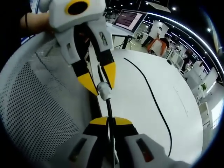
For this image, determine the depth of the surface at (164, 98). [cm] The camera is 33.4 cm from the surface at (164, 98).
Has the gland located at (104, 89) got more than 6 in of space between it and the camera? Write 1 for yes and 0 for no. 0
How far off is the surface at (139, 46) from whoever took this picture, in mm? Its depth is about 3283 mm.
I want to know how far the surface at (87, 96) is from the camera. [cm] 25.7 cm.
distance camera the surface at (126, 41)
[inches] It's roughly 25.7 in from the lens.
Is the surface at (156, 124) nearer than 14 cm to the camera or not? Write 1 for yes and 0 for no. 0
